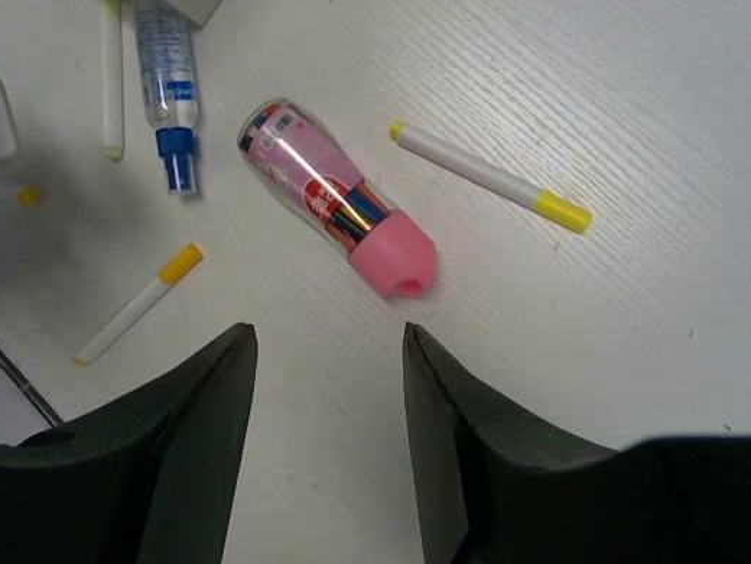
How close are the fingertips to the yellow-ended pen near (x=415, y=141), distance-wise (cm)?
20.3cm.

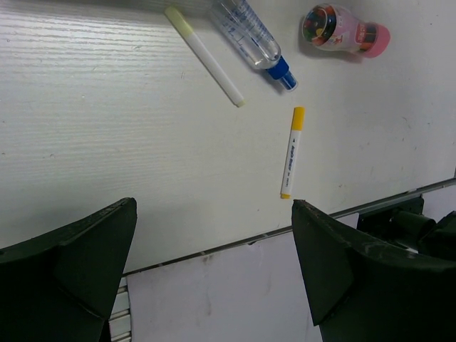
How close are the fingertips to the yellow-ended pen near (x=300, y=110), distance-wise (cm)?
25.6cm.

